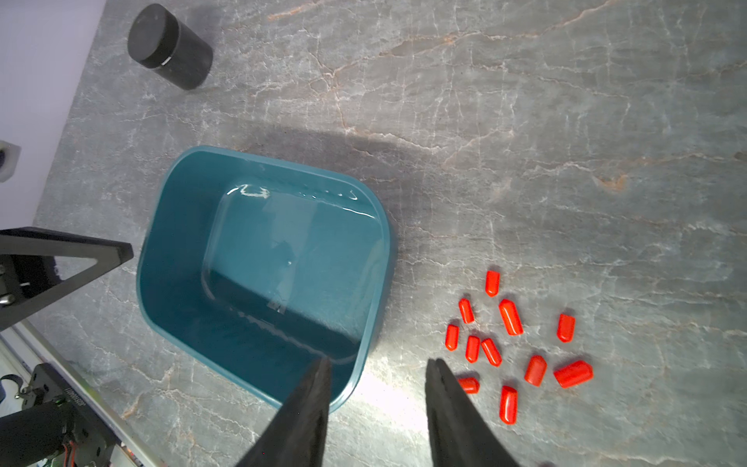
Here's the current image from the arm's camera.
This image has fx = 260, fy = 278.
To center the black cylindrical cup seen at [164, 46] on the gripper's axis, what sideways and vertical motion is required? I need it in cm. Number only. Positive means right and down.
(-23.9, -12.7)

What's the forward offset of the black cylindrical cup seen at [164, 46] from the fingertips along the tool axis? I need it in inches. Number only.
11.2

